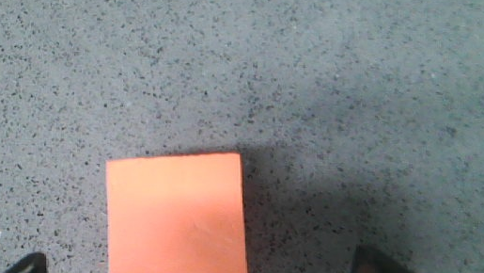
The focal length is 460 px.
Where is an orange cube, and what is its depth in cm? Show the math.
Position in the image: (176, 210)
Edges: (108, 233), (243, 227)
Span in the image = √((243 − 108)² + (233 − 227)²) = 135 px
Physical span ≈ 5.8 cm
Distance = focal length × physical span / span in the image = 460 × 5.8 / 135 = 19.8 cm
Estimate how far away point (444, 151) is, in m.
0.266
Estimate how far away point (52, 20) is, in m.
0.290
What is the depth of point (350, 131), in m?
0.270
